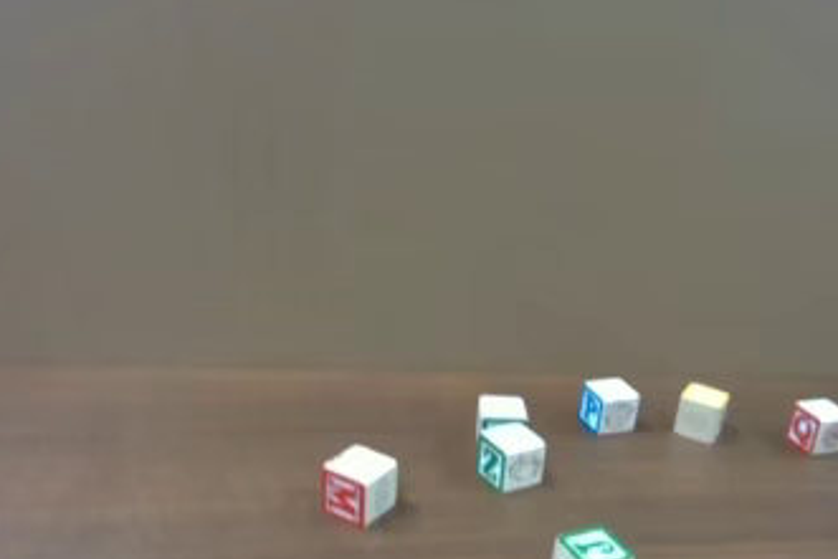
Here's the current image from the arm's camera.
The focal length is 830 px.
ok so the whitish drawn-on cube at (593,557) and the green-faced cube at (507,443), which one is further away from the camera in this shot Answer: green-faced cube
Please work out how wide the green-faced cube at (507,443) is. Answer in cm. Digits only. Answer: 3.8
